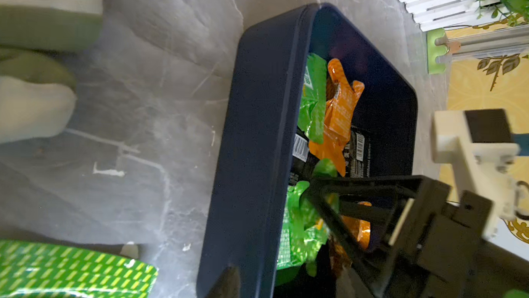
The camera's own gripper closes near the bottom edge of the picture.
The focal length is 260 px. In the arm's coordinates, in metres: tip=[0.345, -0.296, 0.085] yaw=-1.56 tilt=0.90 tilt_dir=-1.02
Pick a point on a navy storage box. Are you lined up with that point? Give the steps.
Navy storage box: pixel (240, 232)
Where the gripper would land if it went straight down: (184, 224)
Offset right in the picture ≈ 0.014 m
Offset up in the picture ≈ 0.001 m
Picture right, in the arm's axes = (cos(yaw), sin(yaw)) = (cos(-1.56), sin(-1.56)) = (0.011, -1.000)
Picture up, in the arm's axes = (-sin(yaw), cos(yaw)) = (1.000, 0.011)
Move = offset right × picture right + offset up × picture up = 0.014 × (0.011, -1.000) + 0.001 × (1.000, 0.011) = (0.001, -0.014) m
New position = tip + move = (0.345, -0.296) + (0.001, -0.014) = (0.346, -0.310) m
Length of the move = √(0.001² + (-0.014)²) = 0.014 m
Lined up (within 0.02 m)? 0.014 < 0.02, so yes
